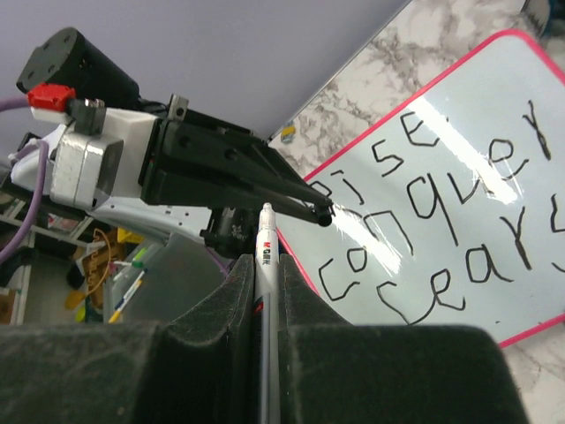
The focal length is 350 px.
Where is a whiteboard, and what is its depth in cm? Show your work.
Location: (446, 233)
Edge pixels: (388, 116), (547, 326)
Size in pixels = √((547 - 388)² + (326 - 116)²) = 263 px
Real size ≈ 27.5 cm
Distance = focal length × real size / size in pixels = 350 × 27.5 / 263 = 36.6 cm
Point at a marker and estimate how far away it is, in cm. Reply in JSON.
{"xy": [266, 309], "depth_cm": 8.8}
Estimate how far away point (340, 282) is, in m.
0.429
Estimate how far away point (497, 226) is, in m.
0.362
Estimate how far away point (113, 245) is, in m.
2.158
